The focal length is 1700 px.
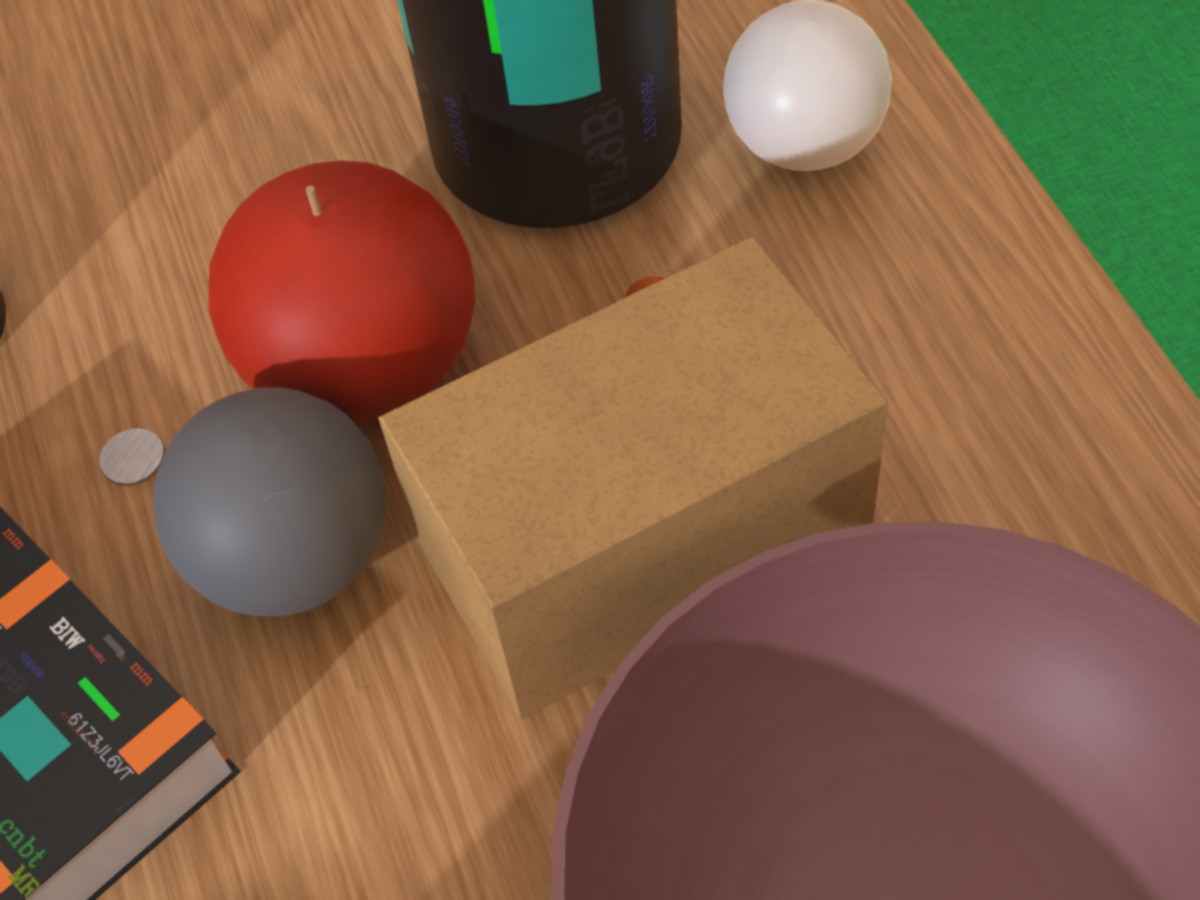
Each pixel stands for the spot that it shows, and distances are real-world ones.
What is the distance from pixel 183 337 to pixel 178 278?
1.03 inches

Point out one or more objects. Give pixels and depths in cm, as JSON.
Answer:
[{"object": "ball", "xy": [269, 502], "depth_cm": 46.4}, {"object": "coin", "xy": [131, 457], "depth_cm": 54.7}]

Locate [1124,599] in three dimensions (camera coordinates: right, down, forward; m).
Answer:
(0.134, 0.038, 0.436)

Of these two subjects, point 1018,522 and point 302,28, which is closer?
point 1018,522

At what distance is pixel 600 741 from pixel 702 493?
7.0 centimetres

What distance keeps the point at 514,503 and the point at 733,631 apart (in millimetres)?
68

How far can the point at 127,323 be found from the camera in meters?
0.580

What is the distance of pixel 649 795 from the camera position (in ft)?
1.457

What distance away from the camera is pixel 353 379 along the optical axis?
503mm

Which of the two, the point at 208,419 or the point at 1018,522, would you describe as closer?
the point at 208,419

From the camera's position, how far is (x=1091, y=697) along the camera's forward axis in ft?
1.487

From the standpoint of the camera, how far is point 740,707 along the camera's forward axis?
461 mm

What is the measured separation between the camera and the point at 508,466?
45.3 centimetres

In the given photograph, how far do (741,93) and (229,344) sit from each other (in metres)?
0.188

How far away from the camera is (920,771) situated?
1.534 ft

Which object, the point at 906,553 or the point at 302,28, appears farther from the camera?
the point at 302,28

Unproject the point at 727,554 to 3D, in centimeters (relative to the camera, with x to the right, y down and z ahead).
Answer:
(3.6, 2.9, 47.6)

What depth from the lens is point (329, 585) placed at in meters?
0.483
